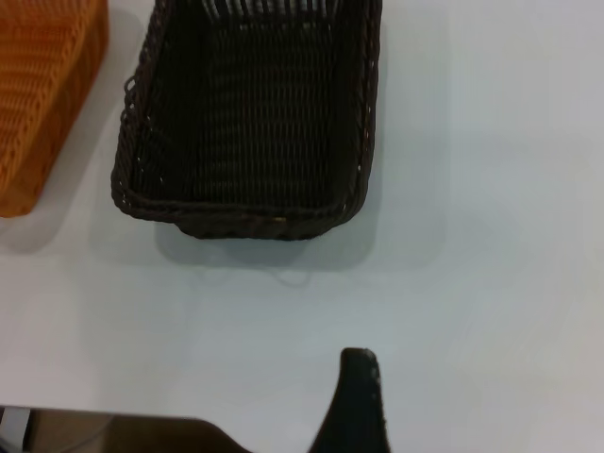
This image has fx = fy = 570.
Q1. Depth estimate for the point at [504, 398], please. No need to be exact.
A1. It's roughly 43 centimetres from the lens.

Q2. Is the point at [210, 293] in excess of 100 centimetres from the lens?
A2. no

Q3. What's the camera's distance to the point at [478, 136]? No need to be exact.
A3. It's about 53 centimetres away.

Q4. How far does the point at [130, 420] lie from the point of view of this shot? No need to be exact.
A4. 47 centimetres from the camera.

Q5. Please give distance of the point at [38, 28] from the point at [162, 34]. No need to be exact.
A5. That's roughly 23 centimetres.

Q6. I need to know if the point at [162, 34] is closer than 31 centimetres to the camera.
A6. no

